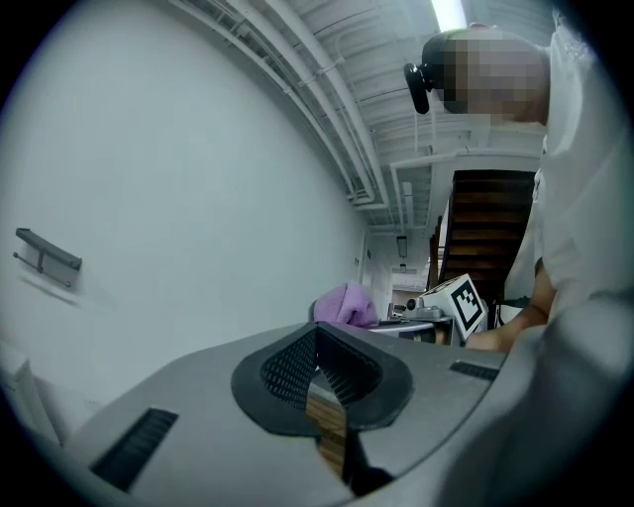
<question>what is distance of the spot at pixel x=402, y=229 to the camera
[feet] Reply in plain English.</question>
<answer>The spot at pixel x=402, y=229 sits about 7.9 feet away.</answer>
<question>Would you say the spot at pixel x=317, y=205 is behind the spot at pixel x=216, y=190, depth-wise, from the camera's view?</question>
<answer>yes</answer>
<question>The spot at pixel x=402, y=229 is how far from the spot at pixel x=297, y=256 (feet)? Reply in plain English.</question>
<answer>Close to 7.1 feet.</answer>
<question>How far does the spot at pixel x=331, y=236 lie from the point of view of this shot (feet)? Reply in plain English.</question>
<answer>Estimated at 4.9 feet.</answer>
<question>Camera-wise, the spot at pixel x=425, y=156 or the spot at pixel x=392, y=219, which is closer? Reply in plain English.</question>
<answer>Closer: the spot at pixel x=425, y=156</answer>
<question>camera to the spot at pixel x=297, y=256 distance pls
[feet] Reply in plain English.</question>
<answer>Roughly 3.5 feet.</answer>
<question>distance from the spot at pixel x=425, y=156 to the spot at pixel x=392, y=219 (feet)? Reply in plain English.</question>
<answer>Close to 4.1 feet.</answer>
